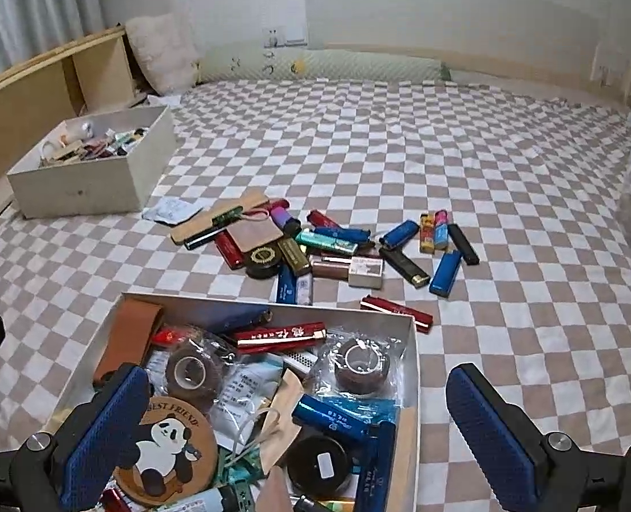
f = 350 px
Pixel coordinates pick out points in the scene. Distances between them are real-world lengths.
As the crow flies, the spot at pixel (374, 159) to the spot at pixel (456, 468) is 55.5 cm.
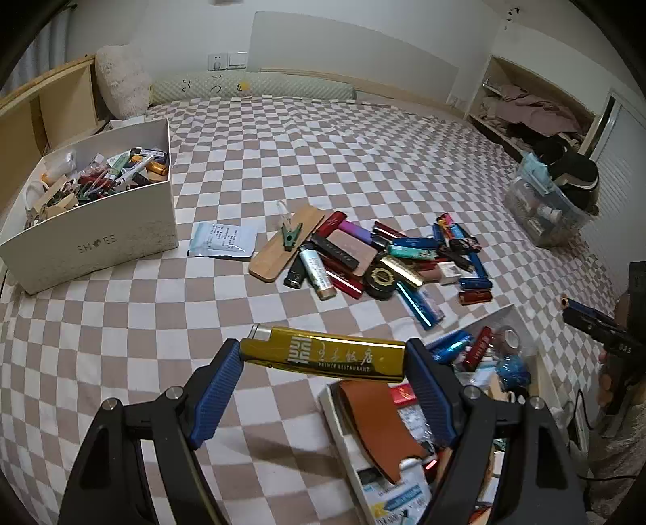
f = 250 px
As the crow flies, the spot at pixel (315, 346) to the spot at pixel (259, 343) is 2.6 cm.
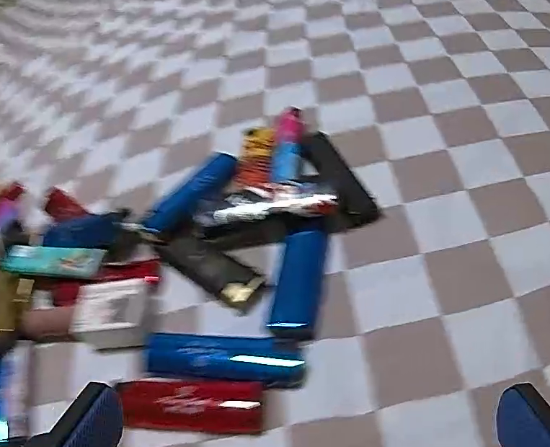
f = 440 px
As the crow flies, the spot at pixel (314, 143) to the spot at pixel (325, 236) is 7.5 cm.
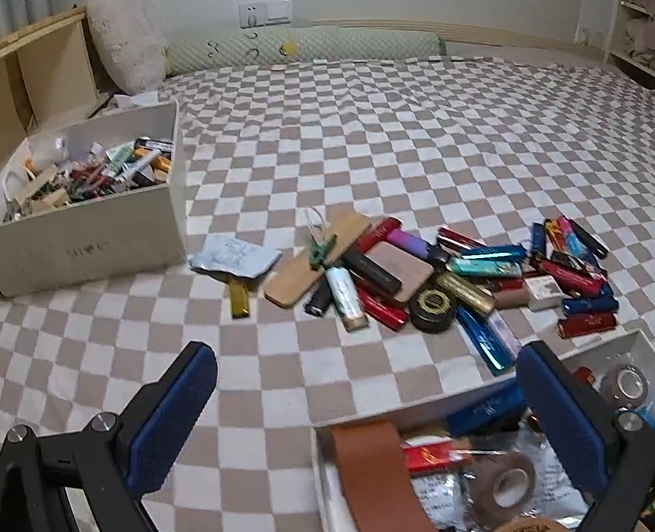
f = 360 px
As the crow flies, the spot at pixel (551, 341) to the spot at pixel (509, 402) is 12.6 cm.
